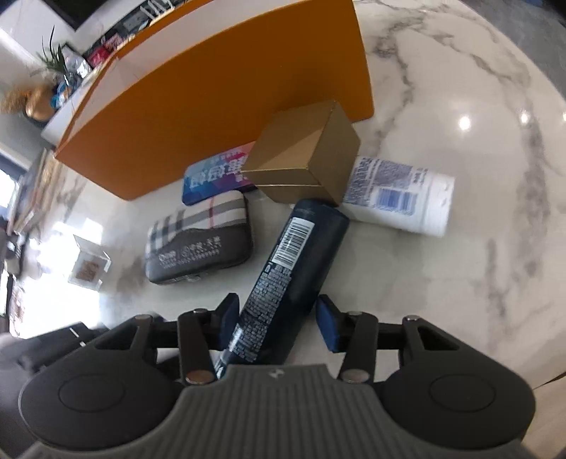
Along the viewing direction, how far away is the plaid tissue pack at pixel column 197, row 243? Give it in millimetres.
194
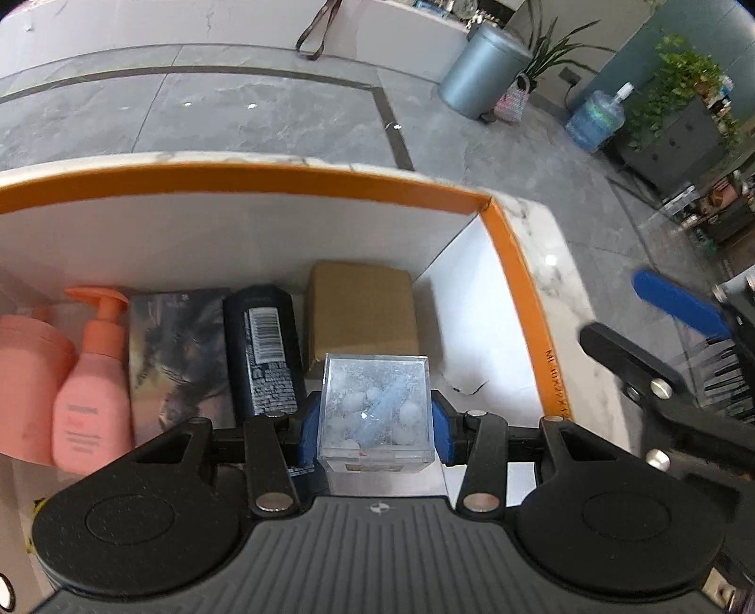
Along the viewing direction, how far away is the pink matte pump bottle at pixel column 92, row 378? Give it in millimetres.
127
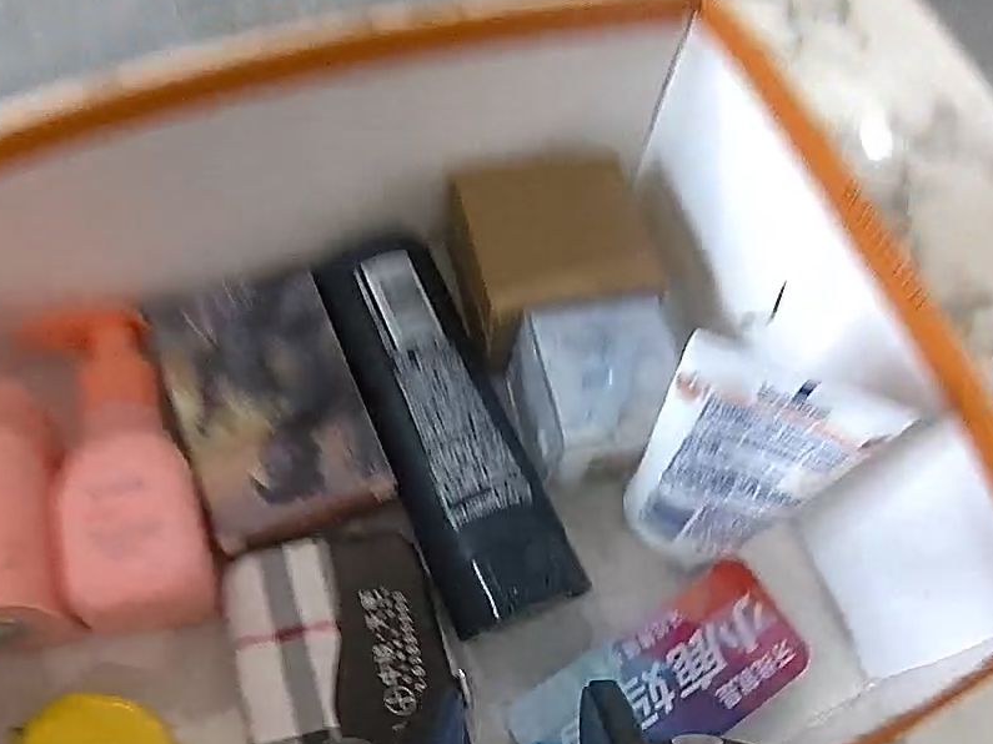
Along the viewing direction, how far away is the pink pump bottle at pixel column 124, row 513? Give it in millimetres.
212
